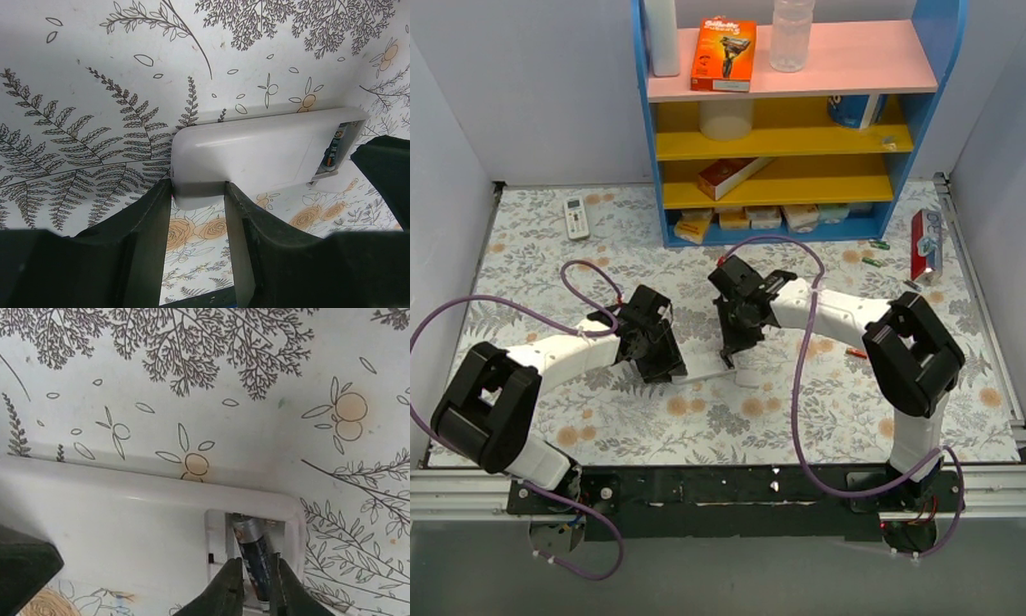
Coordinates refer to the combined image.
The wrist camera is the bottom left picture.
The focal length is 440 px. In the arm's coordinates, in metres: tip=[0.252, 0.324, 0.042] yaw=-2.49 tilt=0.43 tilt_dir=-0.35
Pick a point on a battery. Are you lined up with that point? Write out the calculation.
Battery: at (252, 538)
Spot straight below the gripper: (265, 546)
Error right in the image ≈ -0.005 m
Error up in the image ≈ 0.003 m
Image right, in the arm's axes = (cos(yaw), sin(yaw)) = (cos(-2.49), sin(-2.49)) = (-0.795, -0.606)
Image up, in the arm's axes = (-sin(yaw), cos(yaw)) = (0.606, -0.795)
Move = error right × image right + error up × image up = -0.005 × (-0.795, -0.606) + 0.003 × (0.606, -0.795) = (0.006, 0.001) m
Target = tip + move = (0.252, 0.324) + (0.006, 0.001) = (0.258, 0.325) m
Distance to move = √(0.006² + 0.001²) = 0.006 m
Lined up (within 0.02 m)? 0.006 < 0.02, so yes
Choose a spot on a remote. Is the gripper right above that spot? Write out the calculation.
Remote: at (116, 523)
Spot straight below the gripper: (265, 546)
Error right in the image ≈ -0.058 m
Error up in the image ≈ 0.004 m
Image right, in the arm's axes = (cos(yaw), sin(yaw)) = (cos(-2.49), sin(-2.49)) = (-0.795, -0.606)
Image up, in the arm's axes = (-sin(yaw), cos(yaw)) = (0.606, -0.795)
Move = error right × image right + error up × image up = -0.058 × (-0.795, -0.606) + 0.004 × (0.606, -0.795) = (0.049, 0.032) m
Target = tip + move = (0.252, 0.324) + (0.049, 0.032) = (0.301, 0.356) m
Distance to move = √(0.049² + 0.032²) = 0.059 m
Lined up (within 0.02 m)? 0.059 ≥ 0.02, so no
